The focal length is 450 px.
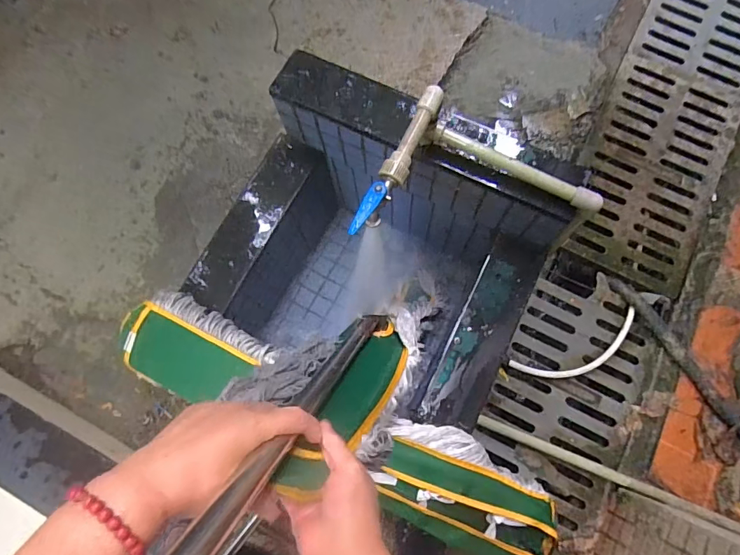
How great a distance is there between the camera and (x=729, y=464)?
107.3 cm

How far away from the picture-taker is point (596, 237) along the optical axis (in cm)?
121.2

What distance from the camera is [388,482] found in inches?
30.68

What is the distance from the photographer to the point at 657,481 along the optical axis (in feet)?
3.553

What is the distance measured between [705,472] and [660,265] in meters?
0.532

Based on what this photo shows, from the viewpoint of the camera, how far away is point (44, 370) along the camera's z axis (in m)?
1.153

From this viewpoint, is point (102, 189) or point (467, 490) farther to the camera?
point (102, 189)

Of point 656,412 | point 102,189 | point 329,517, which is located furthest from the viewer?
point 102,189

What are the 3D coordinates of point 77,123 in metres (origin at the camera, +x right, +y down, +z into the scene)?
(-0.868, -0.458, 1.350)

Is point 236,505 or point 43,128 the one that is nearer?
point 236,505

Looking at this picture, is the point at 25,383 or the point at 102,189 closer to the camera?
the point at 25,383

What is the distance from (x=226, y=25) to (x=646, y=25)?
1.316 metres

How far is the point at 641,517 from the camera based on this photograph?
94.9 cm

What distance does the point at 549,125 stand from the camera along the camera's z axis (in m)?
1.292

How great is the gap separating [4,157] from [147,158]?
0.422 metres

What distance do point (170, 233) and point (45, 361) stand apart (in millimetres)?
449

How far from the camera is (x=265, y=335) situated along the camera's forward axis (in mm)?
1135

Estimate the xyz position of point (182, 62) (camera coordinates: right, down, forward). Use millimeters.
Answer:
(-578, -662, 1395)

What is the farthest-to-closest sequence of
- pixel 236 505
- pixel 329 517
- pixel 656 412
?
1. pixel 656 412
2. pixel 329 517
3. pixel 236 505

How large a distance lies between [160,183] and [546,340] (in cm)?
115.5

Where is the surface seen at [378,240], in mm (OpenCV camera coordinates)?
(25, -101, 1219)

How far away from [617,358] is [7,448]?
1458 millimetres

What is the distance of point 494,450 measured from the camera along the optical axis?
112.2cm
